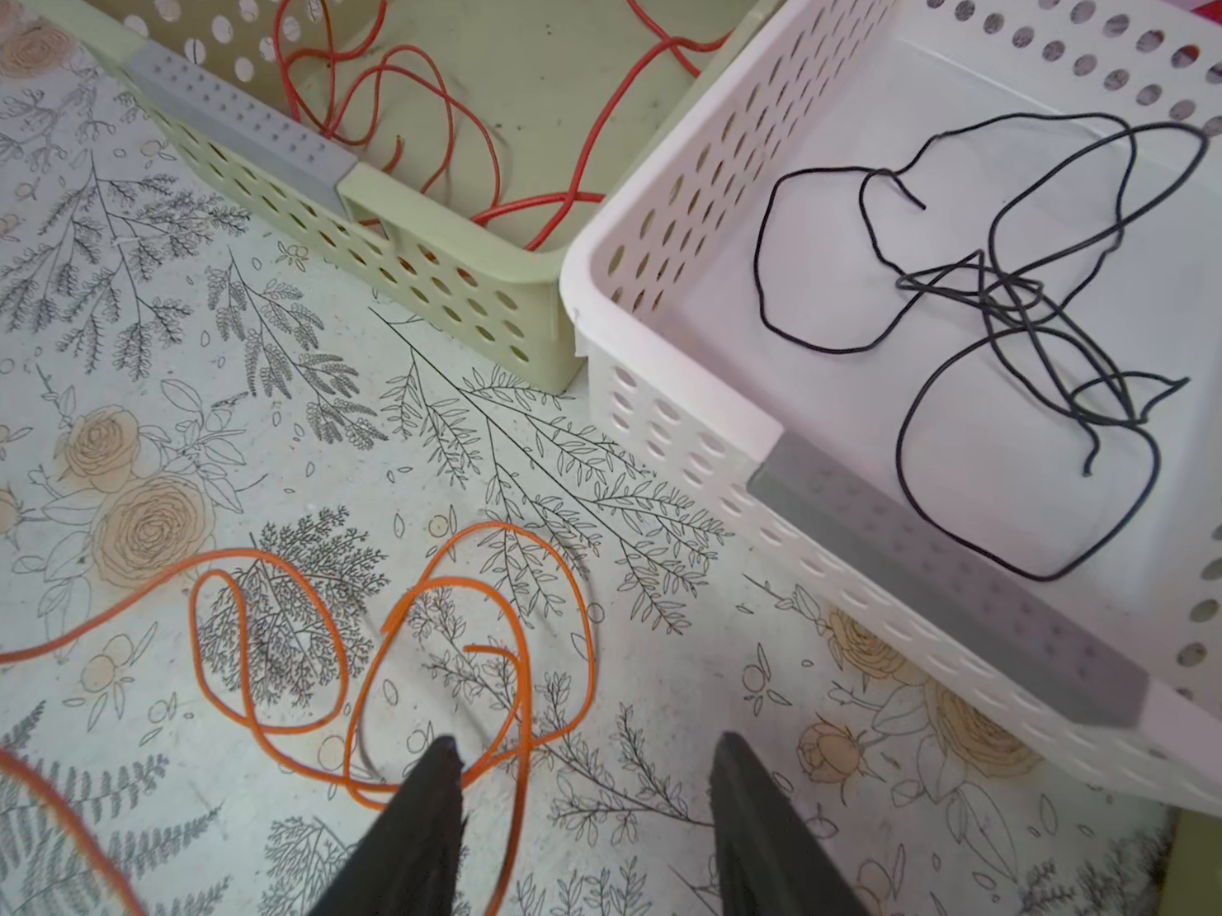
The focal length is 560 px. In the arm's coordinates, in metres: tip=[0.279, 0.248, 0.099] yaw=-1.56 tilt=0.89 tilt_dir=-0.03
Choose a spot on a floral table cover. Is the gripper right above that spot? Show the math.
Floral table cover: pixel (103, 389)
Where the gripper would land: (569, 746)
Offset right in the picture ~ -0.180 m
Offset up in the picture ~ 0.117 m
Picture right, in the arm's axes = (cos(yaw), sin(yaw)) = (cos(-1.56), sin(-1.56)) = (0.011, -1.000)
Picture up, in the arm's axes = (-sin(yaw), cos(yaw)) = (1.000, 0.011)
Move = offset right * picture right + offset up * picture up = -0.180 * (0.011, -1.000) + 0.117 * (1.000, 0.011) = (0.115, 0.181) m
New position = tip + move = (0.279, 0.248) + (0.115, 0.181) = (0.394, 0.429) m
Length of the move = sqrt(0.115**2 + 0.181**2) = 0.214 m
Lined up (within 0.02 m)? 0.214 >= 0.02, so no
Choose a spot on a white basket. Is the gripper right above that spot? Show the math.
White basket: pixel (889, 55)
Where the gripper would land: (569, 746)
Offset right in the picture ~ 0.157 m
Offset up in the picture ~ 0.283 m
Picture right, in the arm's axes = (cos(yaw), sin(yaw)) = (cos(-1.56), sin(-1.56)) = (0.011, -1.000)
Picture up, in the arm's axes = (-sin(yaw), cos(yaw)) = (1.000, 0.011)
Move = offset right * picture right + offset up * picture up = 0.157 * (0.011, -1.000) + 0.283 * (1.000, 0.011) = (0.285, -0.154) m
New position = tip + move = (0.279, 0.248) + (0.285, -0.154) = (0.564, 0.094) m
Length of the move = sqrt(0.285**2 + (-0.154)**2) = 0.324 m
Lined up (within 0.02 m)? 0.324 >= 0.02, so no
